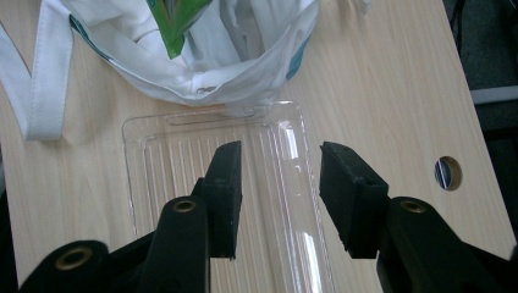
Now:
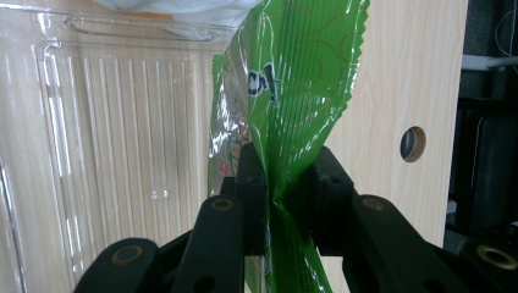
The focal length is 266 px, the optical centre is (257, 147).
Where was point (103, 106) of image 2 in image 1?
[182, 175]
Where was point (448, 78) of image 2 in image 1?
[463, 110]
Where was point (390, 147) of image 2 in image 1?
[425, 177]
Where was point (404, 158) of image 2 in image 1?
[444, 187]
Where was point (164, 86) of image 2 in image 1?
hidden
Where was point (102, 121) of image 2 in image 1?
[181, 186]
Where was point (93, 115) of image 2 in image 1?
[176, 182]
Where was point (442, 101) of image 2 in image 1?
[465, 130]
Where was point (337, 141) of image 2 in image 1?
hidden
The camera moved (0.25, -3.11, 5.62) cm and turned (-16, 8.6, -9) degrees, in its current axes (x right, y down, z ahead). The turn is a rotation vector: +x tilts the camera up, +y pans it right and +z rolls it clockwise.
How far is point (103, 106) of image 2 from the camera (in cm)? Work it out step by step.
Same point in image 1: (182, 175)
Lens distortion: small
Without the rotation = (182, 175) rotated by (16, -8.6, 9) degrees = (137, 83)
Disparity in x = 137 - 103 = 34 px
Pixels from centre = 137 - 257 = -120 px
Depth = (focal length * move right - pixels from centre * move ahead) / disparity = (266 * 0.25 - (-120) * 5.62) / 34 = (66.5 - (-674.4)) / 34 = 740.9 / 34 = 21.8 cm
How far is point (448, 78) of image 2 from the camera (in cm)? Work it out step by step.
Same point in image 1: (463, 110)
Lens distortion: small
Without the rotation = (463, 110) rotated by (16, -8.6, 9) degrees = (424, 67)
Disparity in x = 424 - 448 = -24 px
Pixels from centre = 424 - 257 = 167 px
Depth = (focal length * move right - pixels from centre * move ahead) / disparity = (266 * 0.25 - 167 * 5.62) / (-24) = (66.5 - 938.54) / (-24) = -872.04 / (-24) = 36.3 cm
